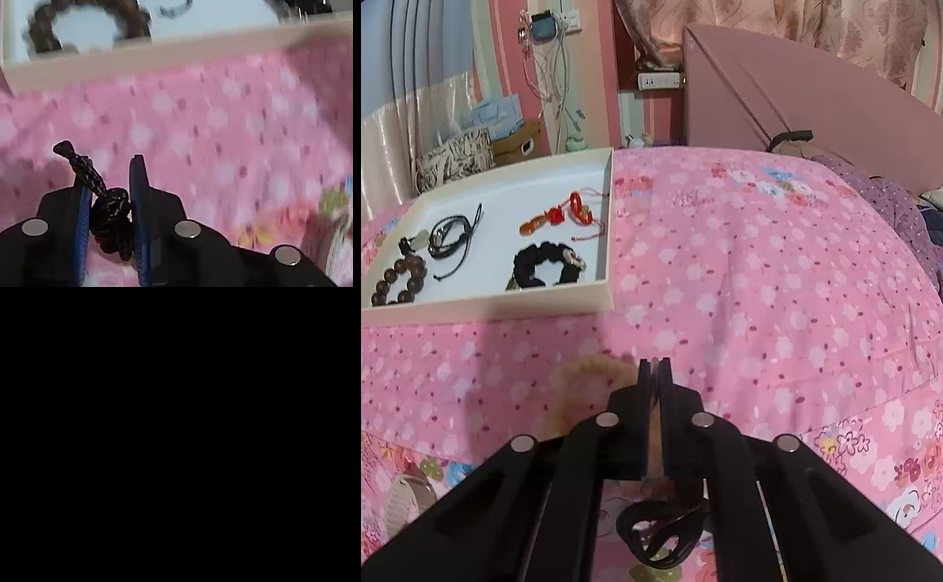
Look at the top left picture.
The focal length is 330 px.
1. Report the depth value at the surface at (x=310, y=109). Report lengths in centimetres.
From where the picture was taken, the surface at (x=310, y=109) is about 23 centimetres away.
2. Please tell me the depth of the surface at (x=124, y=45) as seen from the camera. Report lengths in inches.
The distance between the lens and the surface at (x=124, y=45) is 8 inches.
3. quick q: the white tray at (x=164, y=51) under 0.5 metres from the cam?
Yep.
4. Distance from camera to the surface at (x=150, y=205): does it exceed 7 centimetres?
Yep.
